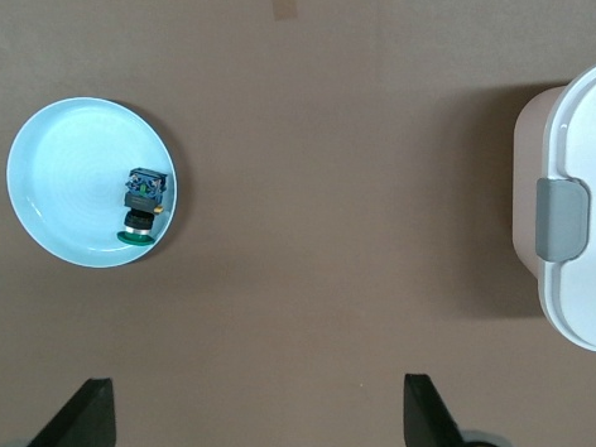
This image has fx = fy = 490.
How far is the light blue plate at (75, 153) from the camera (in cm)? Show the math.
Actual span ≈ 18.2 cm
Edges: (35, 239), (148, 126)
Apparent span = √((148 − 35)² + (239 − 126)²) = 160 px
Distance from the camera = focal length × actual span / apparent span = 490 × 18.2 / 160 = 55.7 cm
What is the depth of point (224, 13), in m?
0.495
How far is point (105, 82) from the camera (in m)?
0.516
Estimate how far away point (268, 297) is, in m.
0.555
